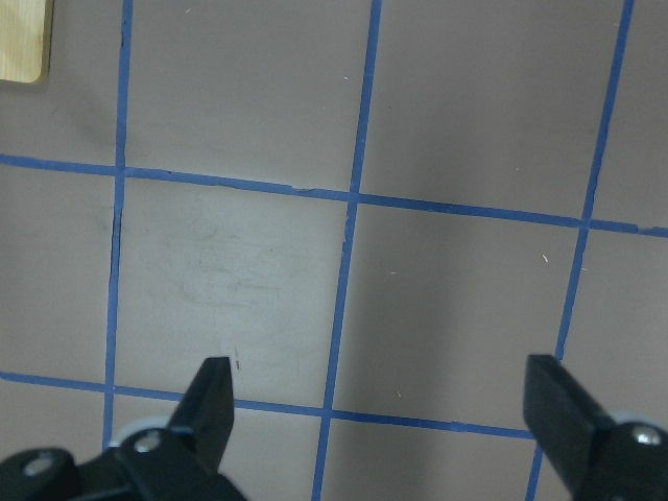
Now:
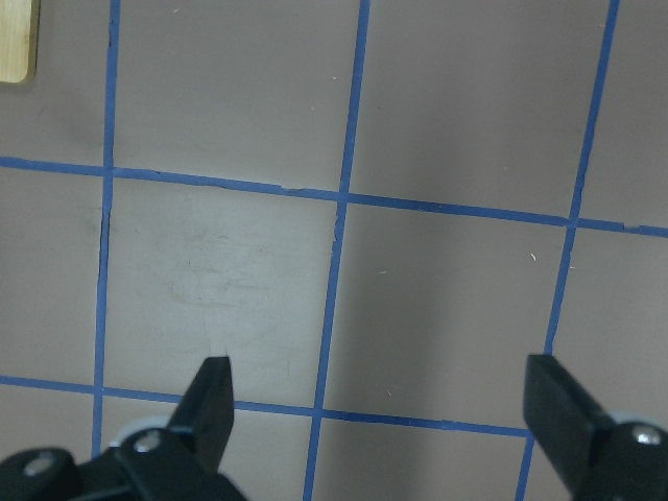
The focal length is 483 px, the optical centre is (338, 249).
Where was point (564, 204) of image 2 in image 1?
[576, 205]
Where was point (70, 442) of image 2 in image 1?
[79, 440]
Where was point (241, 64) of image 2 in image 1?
[252, 64]
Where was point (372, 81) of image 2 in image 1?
[383, 82]
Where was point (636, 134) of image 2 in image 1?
[650, 134]
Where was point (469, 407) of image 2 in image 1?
[479, 409]
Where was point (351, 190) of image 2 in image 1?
[361, 190]
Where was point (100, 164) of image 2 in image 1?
[113, 164]
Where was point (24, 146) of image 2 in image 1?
[37, 146]
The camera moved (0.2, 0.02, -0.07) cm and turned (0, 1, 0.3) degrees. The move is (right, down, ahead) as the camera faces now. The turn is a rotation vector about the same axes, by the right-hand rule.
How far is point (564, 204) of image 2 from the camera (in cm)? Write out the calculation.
Same point in image 1: (576, 205)
Lens distortion: small
Corrected for the turn = (576, 205) rotated by (0, -1, -0.3) degrees = (565, 204)
Shift in x = 565 - 564 = 1 px, too small to triangulate
Depth by eye: about 50.4 cm
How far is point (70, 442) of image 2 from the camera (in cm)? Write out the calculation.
Same point in image 1: (79, 440)
Lens distortion: small
Corrected for the turn = (79, 440) rotated by (0, -1, -0.3) degrees = (69, 443)
Shift in x = 69 - 70 = -1 px, too small to triangulate
Depth by eye: about 51.2 cm
